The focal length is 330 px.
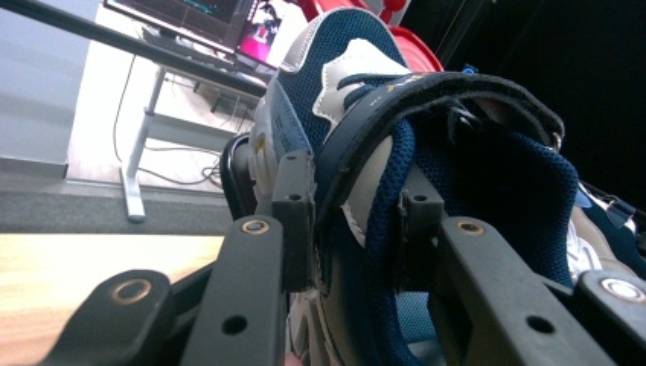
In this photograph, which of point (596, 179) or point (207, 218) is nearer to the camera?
point (596, 179)

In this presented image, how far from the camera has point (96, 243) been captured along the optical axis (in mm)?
462

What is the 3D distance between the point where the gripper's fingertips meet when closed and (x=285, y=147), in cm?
3.9

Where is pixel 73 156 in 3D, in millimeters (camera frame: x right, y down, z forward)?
(-1259, -135, 1657)

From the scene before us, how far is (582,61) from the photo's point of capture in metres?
1.219

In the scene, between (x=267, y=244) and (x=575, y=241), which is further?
(x=575, y=241)

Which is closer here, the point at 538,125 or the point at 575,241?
the point at 538,125

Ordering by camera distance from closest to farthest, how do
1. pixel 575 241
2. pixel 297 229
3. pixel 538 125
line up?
pixel 297 229, pixel 538 125, pixel 575 241

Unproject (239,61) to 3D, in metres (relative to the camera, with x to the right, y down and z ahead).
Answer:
(-0.436, -0.638, 1.734)

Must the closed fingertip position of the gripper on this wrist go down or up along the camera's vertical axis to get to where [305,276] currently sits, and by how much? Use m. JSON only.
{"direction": "down", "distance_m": 0.022}

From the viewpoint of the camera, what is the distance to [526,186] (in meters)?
0.111

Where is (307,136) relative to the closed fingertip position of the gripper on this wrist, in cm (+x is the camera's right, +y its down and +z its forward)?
(-1.6, -2.1, 2.6)

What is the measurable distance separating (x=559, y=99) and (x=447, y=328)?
1.521 meters

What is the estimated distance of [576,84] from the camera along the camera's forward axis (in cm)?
122.5

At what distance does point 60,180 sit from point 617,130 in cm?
223.1

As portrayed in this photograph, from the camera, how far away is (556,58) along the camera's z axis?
1285mm

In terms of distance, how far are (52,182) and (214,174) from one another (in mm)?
880

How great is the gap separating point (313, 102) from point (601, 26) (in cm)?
154.9

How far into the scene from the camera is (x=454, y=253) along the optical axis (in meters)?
0.067

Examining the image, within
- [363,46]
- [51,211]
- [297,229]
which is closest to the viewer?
[297,229]

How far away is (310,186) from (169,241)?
513mm

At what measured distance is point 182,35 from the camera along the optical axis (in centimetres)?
150.0

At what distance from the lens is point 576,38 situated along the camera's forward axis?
124.4 cm

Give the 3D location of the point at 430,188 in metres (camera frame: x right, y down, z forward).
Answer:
(0.028, 0.001, 0.086)

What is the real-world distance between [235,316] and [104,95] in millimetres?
1996

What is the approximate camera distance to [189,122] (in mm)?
1741

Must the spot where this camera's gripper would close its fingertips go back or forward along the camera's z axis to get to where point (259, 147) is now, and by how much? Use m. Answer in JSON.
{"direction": "forward", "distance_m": 0.052}
